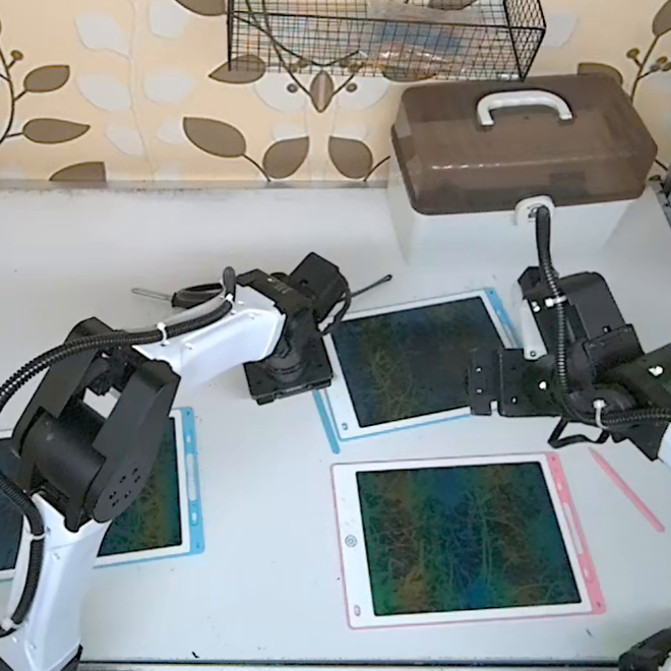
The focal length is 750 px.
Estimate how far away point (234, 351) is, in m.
0.66
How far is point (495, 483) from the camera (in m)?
0.91
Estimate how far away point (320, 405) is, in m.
0.99
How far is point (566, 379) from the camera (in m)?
0.62
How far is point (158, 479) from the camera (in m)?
0.93
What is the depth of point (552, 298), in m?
0.62
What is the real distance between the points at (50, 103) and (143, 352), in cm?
69.4
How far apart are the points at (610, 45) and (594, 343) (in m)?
0.63
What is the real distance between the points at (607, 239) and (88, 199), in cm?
80.7
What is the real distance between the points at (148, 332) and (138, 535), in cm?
40.0
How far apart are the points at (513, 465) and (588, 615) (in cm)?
18.0
